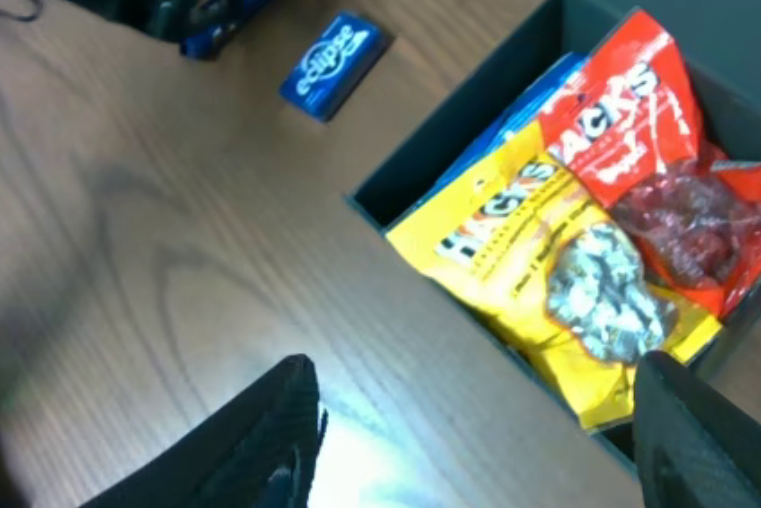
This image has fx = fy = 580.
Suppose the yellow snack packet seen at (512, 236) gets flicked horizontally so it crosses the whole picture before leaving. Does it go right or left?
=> left
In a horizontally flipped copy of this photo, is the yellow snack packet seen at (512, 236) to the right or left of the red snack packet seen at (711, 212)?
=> right
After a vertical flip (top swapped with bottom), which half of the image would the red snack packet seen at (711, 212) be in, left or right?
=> right
